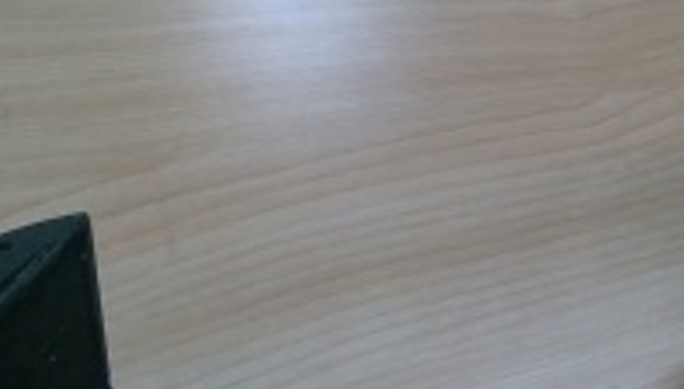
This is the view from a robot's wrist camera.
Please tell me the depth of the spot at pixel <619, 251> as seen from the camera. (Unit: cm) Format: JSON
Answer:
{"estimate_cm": 23.3}
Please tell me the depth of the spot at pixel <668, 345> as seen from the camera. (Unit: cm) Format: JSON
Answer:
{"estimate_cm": 21.2}
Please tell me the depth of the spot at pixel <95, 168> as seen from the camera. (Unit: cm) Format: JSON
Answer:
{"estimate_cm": 24.3}
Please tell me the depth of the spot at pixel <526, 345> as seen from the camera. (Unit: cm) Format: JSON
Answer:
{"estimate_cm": 21.0}
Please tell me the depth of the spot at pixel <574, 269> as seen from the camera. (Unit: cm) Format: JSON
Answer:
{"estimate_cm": 22.8}
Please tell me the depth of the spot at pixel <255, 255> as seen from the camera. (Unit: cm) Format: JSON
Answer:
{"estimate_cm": 22.5}
